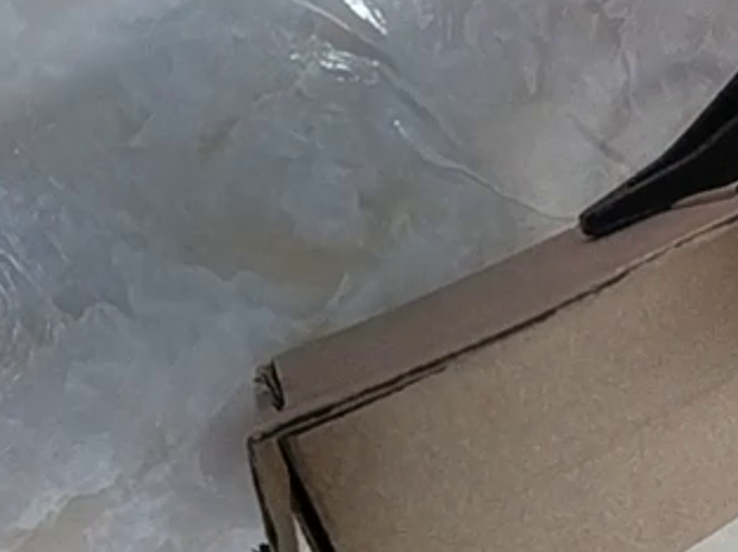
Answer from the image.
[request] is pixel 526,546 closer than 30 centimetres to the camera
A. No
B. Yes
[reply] B
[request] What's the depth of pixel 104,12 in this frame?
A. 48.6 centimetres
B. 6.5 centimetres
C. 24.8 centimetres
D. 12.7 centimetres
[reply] C
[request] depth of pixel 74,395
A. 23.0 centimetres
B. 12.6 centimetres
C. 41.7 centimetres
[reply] A
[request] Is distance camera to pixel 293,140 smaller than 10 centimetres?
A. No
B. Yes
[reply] A
